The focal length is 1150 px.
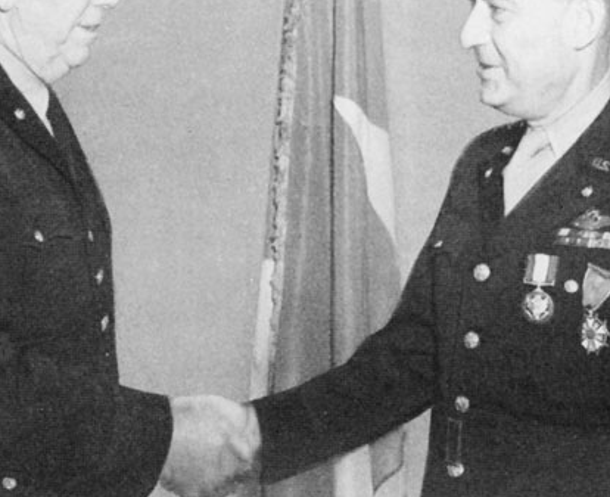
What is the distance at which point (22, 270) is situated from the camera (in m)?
1.85

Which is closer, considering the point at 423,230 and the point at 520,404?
the point at 520,404

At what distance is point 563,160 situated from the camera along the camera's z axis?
194cm

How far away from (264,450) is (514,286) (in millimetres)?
603

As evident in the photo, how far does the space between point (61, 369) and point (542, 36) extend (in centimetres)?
98

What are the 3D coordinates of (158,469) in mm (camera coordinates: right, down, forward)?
(-257, 387, 2034)

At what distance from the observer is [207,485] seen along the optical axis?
7.32ft

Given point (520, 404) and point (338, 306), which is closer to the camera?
point (520, 404)

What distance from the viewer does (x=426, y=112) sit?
7.31ft

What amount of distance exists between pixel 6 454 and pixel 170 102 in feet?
2.57

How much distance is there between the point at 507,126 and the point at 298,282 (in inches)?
20.3

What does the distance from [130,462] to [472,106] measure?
2.95ft

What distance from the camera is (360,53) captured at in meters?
2.29

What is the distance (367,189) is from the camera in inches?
90.1

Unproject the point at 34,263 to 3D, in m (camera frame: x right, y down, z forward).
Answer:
(-0.44, 0.02, 1.86)

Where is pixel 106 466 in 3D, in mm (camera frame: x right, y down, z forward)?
(-331, 364, 1939)

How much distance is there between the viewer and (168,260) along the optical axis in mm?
2277

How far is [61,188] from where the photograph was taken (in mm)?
1919

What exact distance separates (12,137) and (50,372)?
0.39 meters

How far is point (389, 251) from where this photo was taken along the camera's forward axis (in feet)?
7.46
